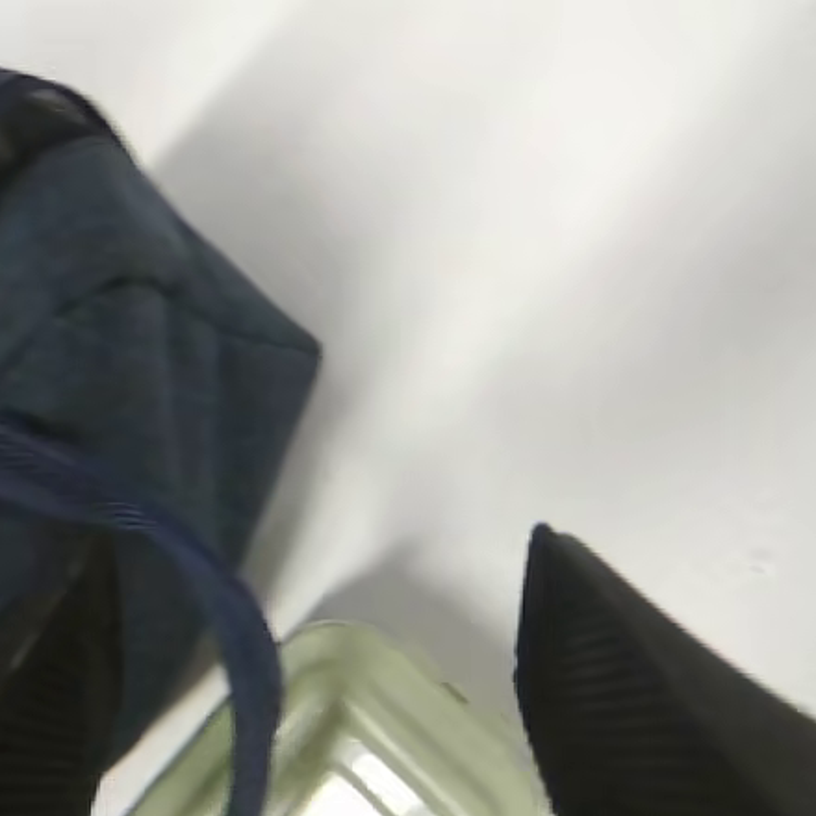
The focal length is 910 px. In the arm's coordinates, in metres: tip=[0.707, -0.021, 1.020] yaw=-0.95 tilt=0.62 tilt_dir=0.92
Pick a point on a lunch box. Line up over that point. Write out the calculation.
Lunch box: pixel (379, 789)
Going straight down, the gripper lands at: (431, 571)
Gap right in the image ≈ -0.014 m
Gap up in the image ≈ -0.065 m
Image right, in the arm's axes = (cos(yaw), sin(yaw)) = (cos(-0.95), sin(-0.95)) = (0.582, -0.813)
Image up, in the arm's axes = (-sin(yaw), cos(yaw)) = (0.813, 0.582)
Move = gap right × image right + gap up × image up = -0.014 × (0.582, -0.813) + (-0.065) × (0.813, 0.582) = (-0.061, -0.026) m
Goal = tip + move = (0.707, -0.021) + (-0.061, -0.026) = (0.646, -0.047) m
Distance to move = √((-0.061)² + (-0.026)²) = 0.066 m
Already lined up (within 0.02 m)? 0.066 ≥ 0.02, so no
